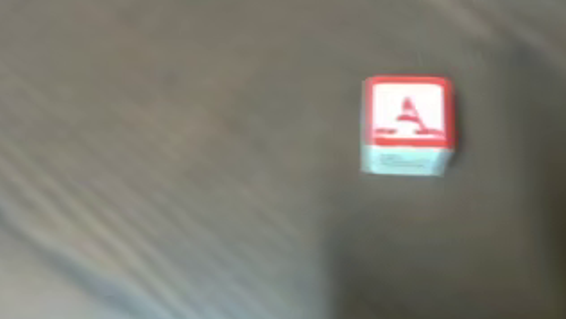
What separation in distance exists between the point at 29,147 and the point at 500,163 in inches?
8.16

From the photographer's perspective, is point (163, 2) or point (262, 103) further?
point (163, 2)

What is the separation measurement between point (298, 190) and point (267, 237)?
0.077 feet

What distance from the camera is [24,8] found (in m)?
0.29

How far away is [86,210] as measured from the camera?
0.826ft

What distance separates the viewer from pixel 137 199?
0.25 metres

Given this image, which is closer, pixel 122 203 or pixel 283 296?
pixel 283 296

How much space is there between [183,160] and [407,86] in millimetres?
101

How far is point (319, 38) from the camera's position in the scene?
273 millimetres

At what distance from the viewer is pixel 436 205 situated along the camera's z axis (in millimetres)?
239

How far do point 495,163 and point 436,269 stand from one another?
53 mm

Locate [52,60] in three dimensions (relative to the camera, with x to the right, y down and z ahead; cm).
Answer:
(-11.0, -4.7, 28.1)

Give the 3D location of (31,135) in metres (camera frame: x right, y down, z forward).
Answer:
(-0.114, -0.011, 0.268)

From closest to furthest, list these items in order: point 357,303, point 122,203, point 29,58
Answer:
1. point 357,303
2. point 122,203
3. point 29,58

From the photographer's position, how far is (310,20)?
0.28m

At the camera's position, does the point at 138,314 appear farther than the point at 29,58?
No

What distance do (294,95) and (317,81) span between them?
0.041 feet

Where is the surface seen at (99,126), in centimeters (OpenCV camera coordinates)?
(-8.3, -1.5, 26.6)

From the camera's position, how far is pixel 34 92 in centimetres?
27.6

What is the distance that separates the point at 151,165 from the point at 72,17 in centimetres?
9.2

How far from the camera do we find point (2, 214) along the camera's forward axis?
0.836 feet

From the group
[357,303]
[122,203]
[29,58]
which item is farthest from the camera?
[29,58]

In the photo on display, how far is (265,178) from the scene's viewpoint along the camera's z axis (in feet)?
0.82
